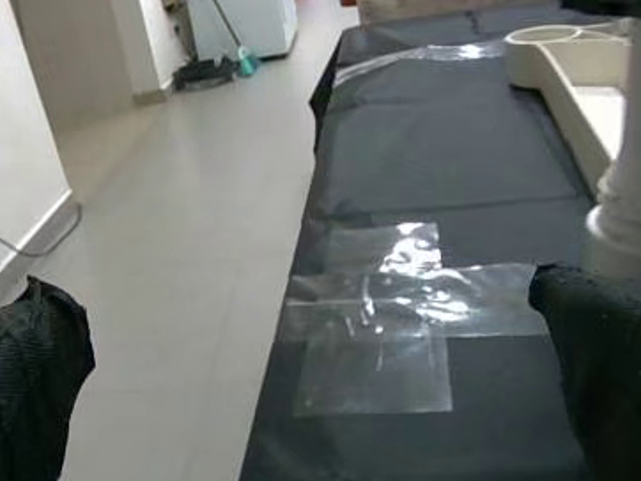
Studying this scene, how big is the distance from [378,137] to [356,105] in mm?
86

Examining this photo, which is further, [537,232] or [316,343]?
[537,232]

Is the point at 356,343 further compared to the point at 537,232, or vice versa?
the point at 537,232

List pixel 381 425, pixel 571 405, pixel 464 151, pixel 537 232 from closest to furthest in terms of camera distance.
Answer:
1. pixel 571 405
2. pixel 381 425
3. pixel 537 232
4. pixel 464 151

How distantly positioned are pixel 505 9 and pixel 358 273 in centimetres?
54.7

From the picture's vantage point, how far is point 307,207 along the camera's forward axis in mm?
400

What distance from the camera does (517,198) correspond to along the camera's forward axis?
14.64 inches

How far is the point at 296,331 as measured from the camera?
0.941 ft

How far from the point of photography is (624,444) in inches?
3.28

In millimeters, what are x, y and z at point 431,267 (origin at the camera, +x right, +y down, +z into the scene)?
(48, 12, 321)

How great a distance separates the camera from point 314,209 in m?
0.398

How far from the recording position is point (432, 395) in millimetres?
243

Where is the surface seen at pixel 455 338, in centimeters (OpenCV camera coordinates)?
(4.9, 3.7, 26.9)

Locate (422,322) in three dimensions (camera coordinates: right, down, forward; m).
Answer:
(0.039, 0.032, 0.282)

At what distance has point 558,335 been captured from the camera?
10.2 cm

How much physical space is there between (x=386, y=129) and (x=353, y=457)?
1.031 ft

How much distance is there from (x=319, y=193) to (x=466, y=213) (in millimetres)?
90

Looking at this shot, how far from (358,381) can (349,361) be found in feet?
0.040

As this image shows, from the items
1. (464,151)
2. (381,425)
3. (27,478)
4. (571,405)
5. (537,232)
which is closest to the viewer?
(27,478)

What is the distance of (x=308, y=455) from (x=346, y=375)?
0.041 meters

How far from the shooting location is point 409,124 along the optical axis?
1.646ft

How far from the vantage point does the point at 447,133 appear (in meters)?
0.475
